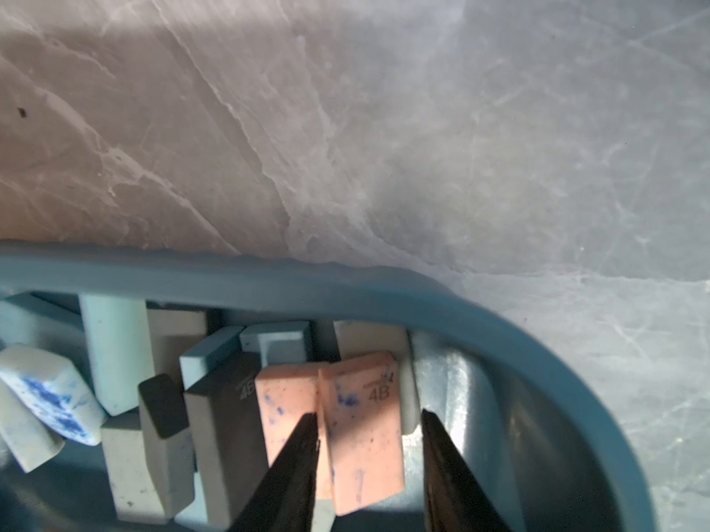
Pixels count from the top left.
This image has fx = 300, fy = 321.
**Quick one: depth of the spot at pixel x=419, y=244? Roughly is fine. Spell it out.**
One hundred seven millimetres

**Quick one: depth of the pink eraser near x=363, y=415? Roughly is fine. Spell it out.**
Ninety-four millimetres

**Quick one: depth of the spot at pixel x=567, y=196? Roughly is fine. Spell it out.**
Ninety-seven millimetres

**Quick one: depth of the storage box near x=275, y=280? Roughly is fine. Spell it out.**
Forty-seven millimetres

**Quick one: depth of the spot at pixel x=469, y=412? Roughly is fine. Spell it out.**
One hundred eleven millimetres

**Quick one: depth of the spot at pixel x=147, y=510? Roughly is fine. Spell it out.**
One hundred thirty-seven millimetres

